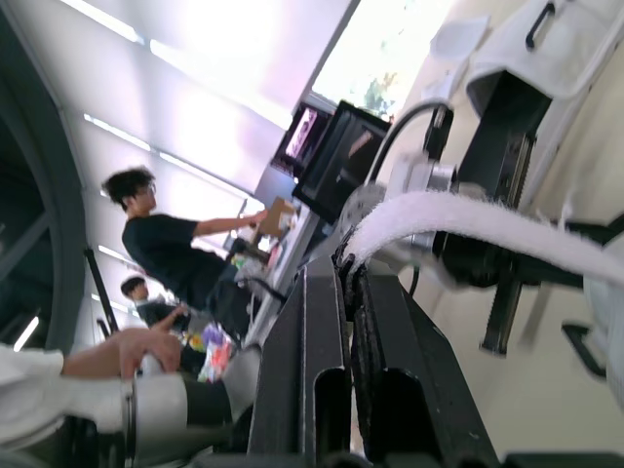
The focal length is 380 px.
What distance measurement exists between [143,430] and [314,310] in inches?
11.11

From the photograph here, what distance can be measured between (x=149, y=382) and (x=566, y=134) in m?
0.374

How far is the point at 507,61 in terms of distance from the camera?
0.278 metres

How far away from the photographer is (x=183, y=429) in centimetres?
29.9

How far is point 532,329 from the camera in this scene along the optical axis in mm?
222

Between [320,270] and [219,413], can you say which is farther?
[219,413]

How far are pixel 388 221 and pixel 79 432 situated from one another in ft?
0.984

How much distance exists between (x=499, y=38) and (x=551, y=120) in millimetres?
82

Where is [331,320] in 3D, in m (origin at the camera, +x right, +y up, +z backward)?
(0.003, -0.015, -0.068)

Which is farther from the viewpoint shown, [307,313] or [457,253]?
[457,253]

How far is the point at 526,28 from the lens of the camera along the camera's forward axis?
0.890 ft

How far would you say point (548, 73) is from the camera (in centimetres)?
27.0

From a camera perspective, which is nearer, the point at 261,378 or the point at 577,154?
the point at 261,378

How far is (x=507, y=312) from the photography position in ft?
0.652

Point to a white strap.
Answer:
(487, 229)

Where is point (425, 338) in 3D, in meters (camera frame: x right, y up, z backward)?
(0.020, -0.018, -0.068)

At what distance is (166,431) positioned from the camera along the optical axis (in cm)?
29.2

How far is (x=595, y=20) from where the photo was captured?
261mm
